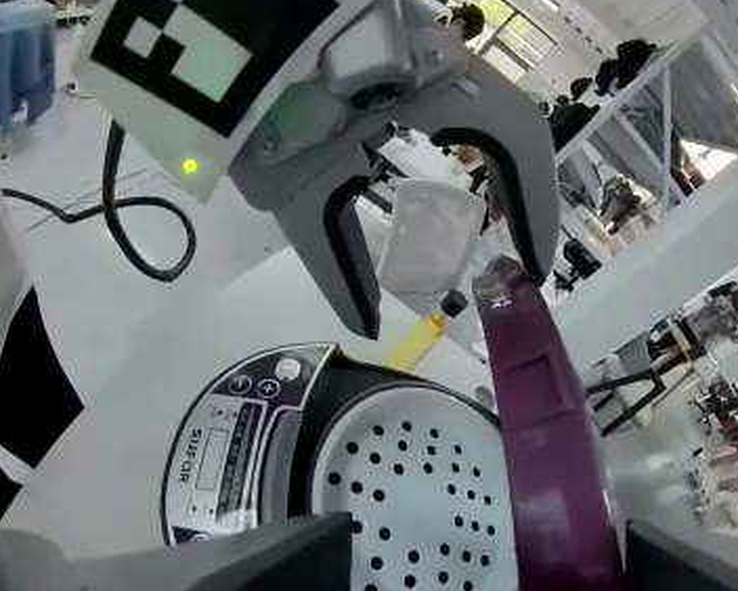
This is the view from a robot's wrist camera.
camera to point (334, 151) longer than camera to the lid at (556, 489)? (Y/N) Y
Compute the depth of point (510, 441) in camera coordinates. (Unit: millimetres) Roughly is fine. 87 millimetres
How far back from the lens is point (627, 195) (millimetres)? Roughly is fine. 2179 millimetres
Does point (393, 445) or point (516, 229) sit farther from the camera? point (393, 445)
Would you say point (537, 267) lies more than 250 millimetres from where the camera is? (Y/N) N
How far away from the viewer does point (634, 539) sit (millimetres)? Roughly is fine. 45 millimetres
